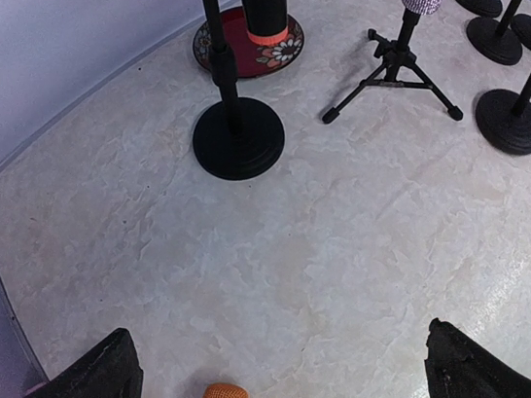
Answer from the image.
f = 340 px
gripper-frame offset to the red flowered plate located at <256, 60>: left by 30 mm, up by 33 mm, forward by 420 mm
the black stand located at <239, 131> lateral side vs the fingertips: left
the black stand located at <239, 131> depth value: 390 mm
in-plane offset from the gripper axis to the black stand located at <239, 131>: left by 44 mm, down by 36 mm
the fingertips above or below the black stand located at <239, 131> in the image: below
